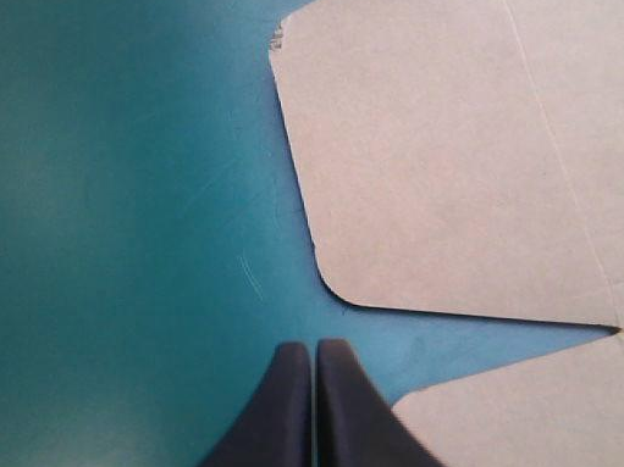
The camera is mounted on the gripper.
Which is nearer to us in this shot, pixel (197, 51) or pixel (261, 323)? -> pixel (261, 323)
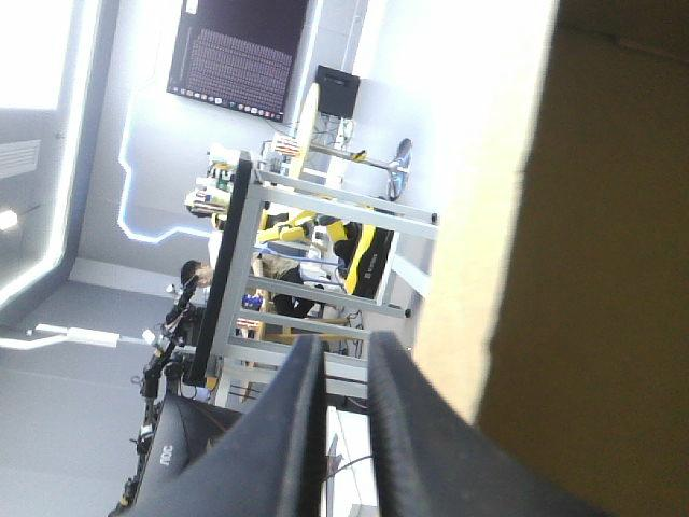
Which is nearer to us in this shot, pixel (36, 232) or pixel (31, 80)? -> pixel (31, 80)
